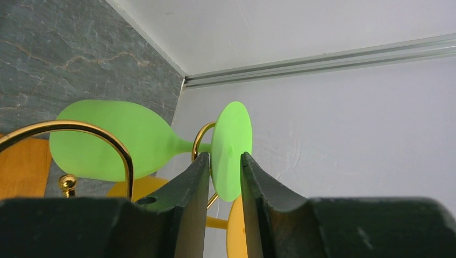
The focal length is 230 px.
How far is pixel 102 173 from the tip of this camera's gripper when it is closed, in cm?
8.4

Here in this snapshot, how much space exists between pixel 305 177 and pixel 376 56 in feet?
0.944

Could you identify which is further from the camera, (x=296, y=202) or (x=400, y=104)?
(x=400, y=104)

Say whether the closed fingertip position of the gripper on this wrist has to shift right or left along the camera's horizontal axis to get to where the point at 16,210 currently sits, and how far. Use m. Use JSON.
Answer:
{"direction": "left", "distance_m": 0.029}

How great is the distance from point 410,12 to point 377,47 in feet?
0.268

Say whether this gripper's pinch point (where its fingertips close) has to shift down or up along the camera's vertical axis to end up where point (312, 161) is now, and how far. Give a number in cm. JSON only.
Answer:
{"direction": "down", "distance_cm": 4.6}

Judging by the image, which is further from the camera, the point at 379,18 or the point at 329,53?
the point at 329,53

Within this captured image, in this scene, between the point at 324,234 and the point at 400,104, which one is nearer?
the point at 324,234

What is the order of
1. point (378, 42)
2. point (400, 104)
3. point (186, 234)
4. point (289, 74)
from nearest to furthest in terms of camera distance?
point (186, 234) < point (400, 104) < point (378, 42) < point (289, 74)

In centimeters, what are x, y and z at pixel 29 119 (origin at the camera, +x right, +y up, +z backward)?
(-29.7, 1.6, -34.6)

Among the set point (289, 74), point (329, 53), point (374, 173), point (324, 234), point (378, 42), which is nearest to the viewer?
point (324, 234)

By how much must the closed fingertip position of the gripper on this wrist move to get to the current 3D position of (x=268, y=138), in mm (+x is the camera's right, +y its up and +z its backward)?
(95, -4, -374)

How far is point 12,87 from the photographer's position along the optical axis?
0.330 meters

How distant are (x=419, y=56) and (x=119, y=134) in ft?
1.787

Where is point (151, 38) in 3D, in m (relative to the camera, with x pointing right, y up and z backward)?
(-0.181, 0.222, -0.559)

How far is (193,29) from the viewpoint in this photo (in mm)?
529

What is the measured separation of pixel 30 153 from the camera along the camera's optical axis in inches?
12.98

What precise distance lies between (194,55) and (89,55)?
0.257 metres

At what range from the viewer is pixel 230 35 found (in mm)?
523

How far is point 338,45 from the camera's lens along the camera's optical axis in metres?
0.490

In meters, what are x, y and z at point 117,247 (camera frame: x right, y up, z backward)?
(-0.015, -0.017, -0.032)

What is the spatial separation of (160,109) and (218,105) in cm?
15.3

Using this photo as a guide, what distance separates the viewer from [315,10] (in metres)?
0.428

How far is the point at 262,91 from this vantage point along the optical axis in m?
0.585

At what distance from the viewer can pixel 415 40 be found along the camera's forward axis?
1.449 feet

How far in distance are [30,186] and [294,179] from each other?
43.4 cm

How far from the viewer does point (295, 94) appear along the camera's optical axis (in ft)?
1.767
